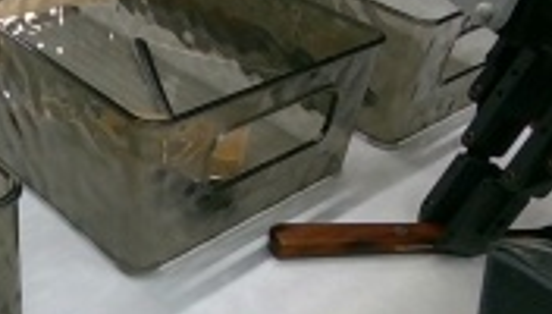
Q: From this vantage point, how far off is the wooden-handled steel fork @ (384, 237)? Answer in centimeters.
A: Looks like 32.3 centimeters.
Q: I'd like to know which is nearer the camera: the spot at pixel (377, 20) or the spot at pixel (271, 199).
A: The spot at pixel (271, 199) is in front.
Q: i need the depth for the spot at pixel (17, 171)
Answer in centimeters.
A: It's 31.9 centimeters away.
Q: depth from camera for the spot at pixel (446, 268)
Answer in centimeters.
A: Roughly 32.7 centimeters.
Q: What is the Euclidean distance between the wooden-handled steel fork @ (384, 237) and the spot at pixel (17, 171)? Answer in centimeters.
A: It's about 17.8 centimeters.
